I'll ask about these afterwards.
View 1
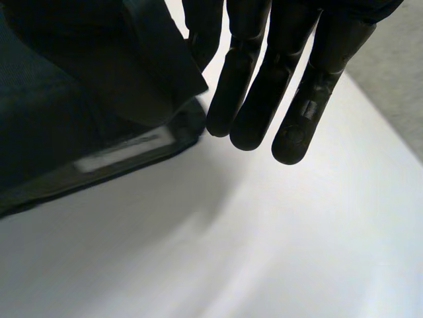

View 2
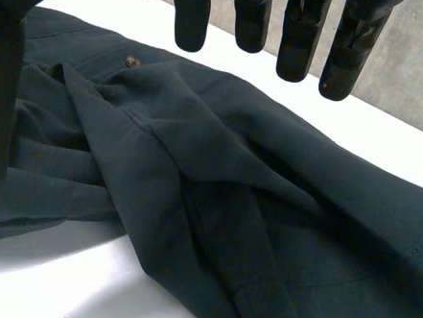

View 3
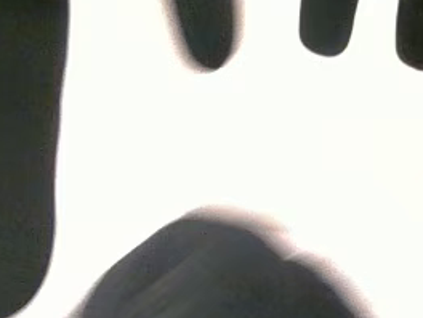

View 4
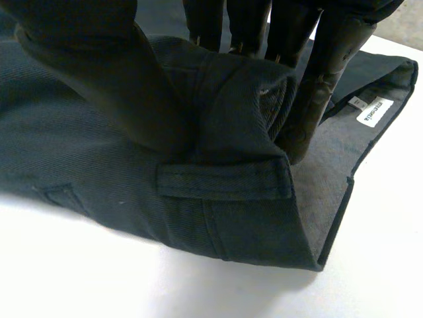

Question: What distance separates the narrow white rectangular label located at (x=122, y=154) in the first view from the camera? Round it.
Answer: Its depth is about 19 centimeters.

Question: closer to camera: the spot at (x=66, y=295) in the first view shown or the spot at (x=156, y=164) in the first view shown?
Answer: Going with the spot at (x=66, y=295) in the first view shown.

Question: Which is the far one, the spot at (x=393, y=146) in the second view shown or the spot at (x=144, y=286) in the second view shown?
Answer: The spot at (x=393, y=146) in the second view shown, by depth.

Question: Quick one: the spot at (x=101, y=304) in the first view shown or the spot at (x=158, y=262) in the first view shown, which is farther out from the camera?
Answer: I'd go with the spot at (x=158, y=262) in the first view shown.

